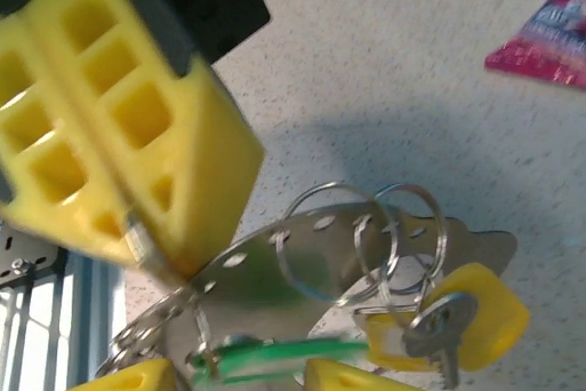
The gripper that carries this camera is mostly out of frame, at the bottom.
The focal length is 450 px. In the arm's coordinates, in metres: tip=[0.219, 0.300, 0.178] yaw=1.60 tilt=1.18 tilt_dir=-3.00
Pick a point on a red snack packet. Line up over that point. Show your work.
Red snack packet: at (554, 48)
Spot straight below the gripper: (244, 389)
Error right in the image ≈ 0.199 m
Error up in the image ≈ 0.259 m
Image right, in the arm's axes = (cos(yaw), sin(yaw)) = (cos(1.60), sin(1.60)) = (-0.029, 1.000)
Image up, in the arm's axes = (-sin(yaw), cos(yaw)) = (-1.000, -0.029)
Move = error right × image right + error up × image up = 0.199 × (-0.029, 1.000) + 0.259 × (-1.000, -0.029) = (-0.265, 0.191) m
Goal = tip + move = (0.219, 0.300) + (-0.265, 0.191) = (-0.046, 0.491) m
Length of the move = √((-0.265)² + 0.191²) = 0.327 m
Lined up already (within 0.02 m)? 0.327 ≥ 0.02, so no
